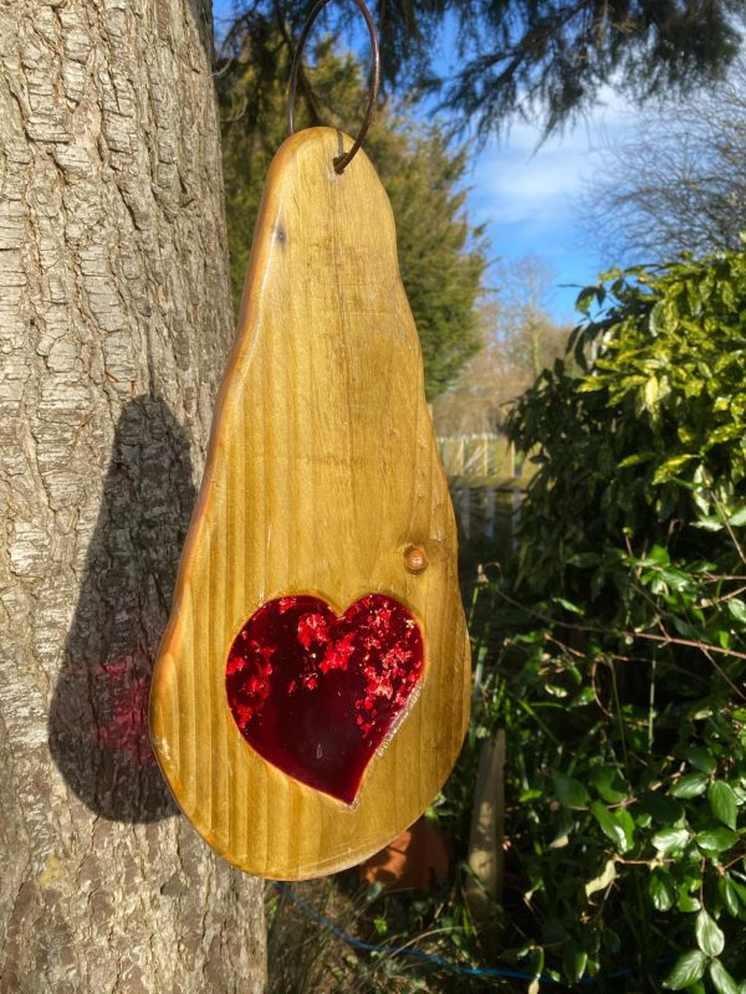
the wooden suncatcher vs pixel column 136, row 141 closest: The wooden suncatcher.
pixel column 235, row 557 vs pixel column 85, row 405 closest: Pixel column 235, row 557.
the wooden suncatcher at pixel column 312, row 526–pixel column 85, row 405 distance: 5.1 in.
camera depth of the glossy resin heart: 16.5 in.
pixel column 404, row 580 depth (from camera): 17.3 in.
